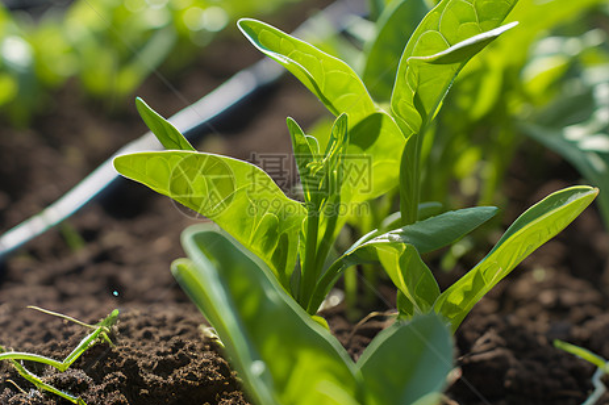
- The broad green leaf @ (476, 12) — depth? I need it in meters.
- The broad green leaf @ (476, 12) has a depth from the camera of 0.295 meters.
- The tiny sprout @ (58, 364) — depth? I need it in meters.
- The tiny sprout @ (58, 364) has a depth from the camera of 0.309 meters.
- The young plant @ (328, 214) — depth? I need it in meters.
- The young plant @ (328, 214) has a depth from the camera of 0.317 meters.
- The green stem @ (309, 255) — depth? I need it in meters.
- The green stem @ (309, 255) has a depth from the camera of 0.326 meters.
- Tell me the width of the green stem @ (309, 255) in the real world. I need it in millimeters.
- A gripper closing on the green stem @ (309, 255) needs an opening of about 5 millimeters.
